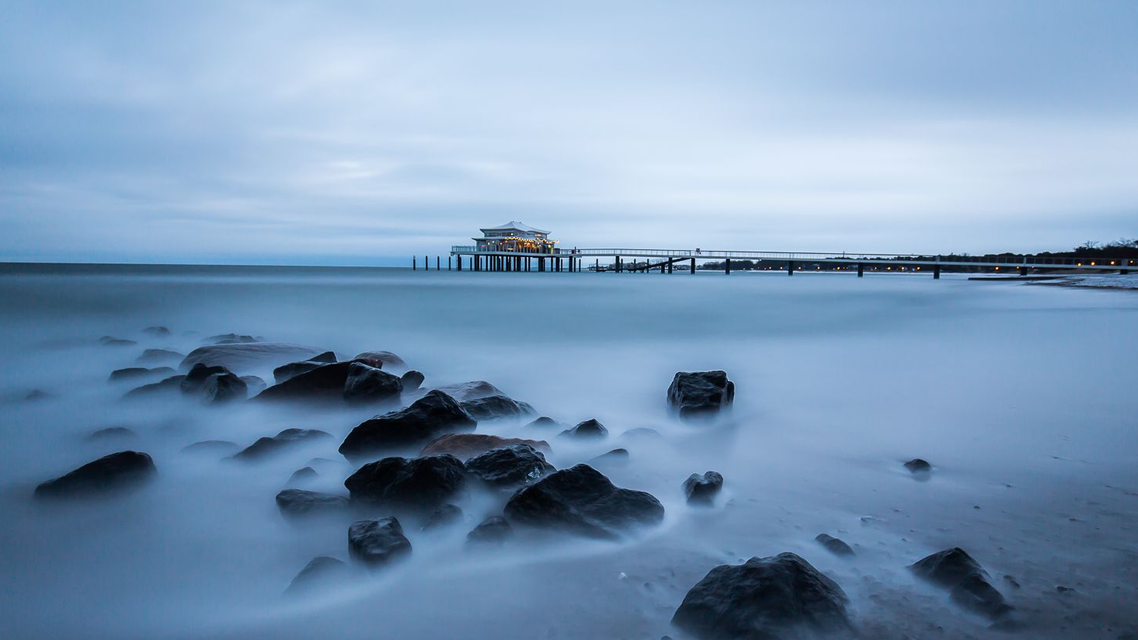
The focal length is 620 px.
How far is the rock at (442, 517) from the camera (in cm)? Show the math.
Opposite edges: (421, 527), (462, 512)
Actual span ≈ 18.6 cm
Span in the image = √((462 - 421)² + (527 - 512)²) = 44 px
Depth = focal length × actual span / span in the image = 620 × 18.6 / 44 = 262.1 cm
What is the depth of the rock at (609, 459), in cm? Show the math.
Opposite edges: (590, 464), (629, 453)
Actual span ≈ 23.5 cm
Span in the image = √((629 - 590)² + (464 - 453)²) = 41 px
Depth = focal length × actual span / span in the image = 620 × 23.5 / 41 = 355.4 cm
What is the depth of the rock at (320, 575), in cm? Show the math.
Opposite edges: (285, 590), (349, 568)
Actual span ≈ 24.1 cm
Span in the image = √((349 - 285)² + (590 - 568)²) = 68 px
Depth = focal length × actual span / span in the image = 620 × 24.1 / 68 = 219.7 cm
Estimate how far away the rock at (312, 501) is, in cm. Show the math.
Opposite edges: (275, 501), (349, 501)
Actual span ≈ 33.5 cm
Span in the image = 349 - 275 = 74 px
Depth = focal length × actual span / span in the image = 620 × 33.5 / 74 = 280.7 cm
